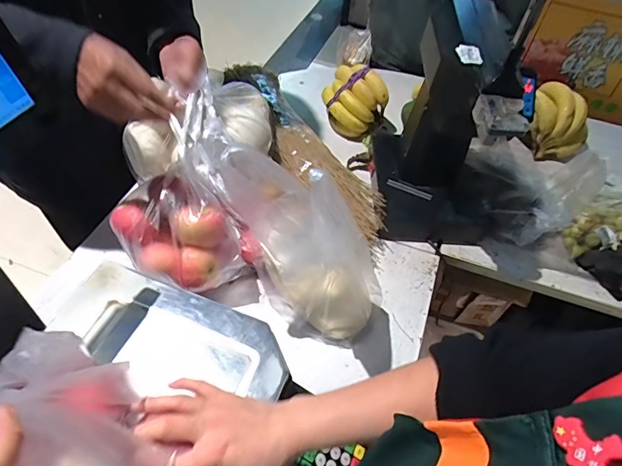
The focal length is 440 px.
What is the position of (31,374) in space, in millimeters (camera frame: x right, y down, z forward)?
(-201, 102, 321)

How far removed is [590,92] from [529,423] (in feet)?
7.453

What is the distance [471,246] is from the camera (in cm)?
85.4

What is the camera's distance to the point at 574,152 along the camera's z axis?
3.340 ft

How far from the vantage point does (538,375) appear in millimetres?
408

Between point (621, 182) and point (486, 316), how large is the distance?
16.51 inches

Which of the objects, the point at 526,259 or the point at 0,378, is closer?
the point at 0,378

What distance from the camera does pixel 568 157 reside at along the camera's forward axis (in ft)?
3.363

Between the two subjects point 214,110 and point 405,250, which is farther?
point 405,250

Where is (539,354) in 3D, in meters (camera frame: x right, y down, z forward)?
(0.209, 0.111, 0.407)

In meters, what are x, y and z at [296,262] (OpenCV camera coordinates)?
(-0.021, 0.042, 0.647)

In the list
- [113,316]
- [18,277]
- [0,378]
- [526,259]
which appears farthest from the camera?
[18,277]

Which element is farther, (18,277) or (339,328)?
(18,277)

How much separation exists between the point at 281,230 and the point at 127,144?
0.404 m

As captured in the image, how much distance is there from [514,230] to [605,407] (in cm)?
65.7

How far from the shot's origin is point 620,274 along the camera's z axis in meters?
0.808

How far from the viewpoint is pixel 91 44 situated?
555 mm

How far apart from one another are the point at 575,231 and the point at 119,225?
829 millimetres

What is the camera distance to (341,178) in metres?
0.858

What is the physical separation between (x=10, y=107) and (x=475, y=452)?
0.444 m

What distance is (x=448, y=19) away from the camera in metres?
0.726

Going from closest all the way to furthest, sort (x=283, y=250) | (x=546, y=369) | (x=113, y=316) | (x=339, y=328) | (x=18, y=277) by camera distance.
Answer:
1. (x=546, y=369)
2. (x=113, y=316)
3. (x=283, y=250)
4. (x=339, y=328)
5. (x=18, y=277)

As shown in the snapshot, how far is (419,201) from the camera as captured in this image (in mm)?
872
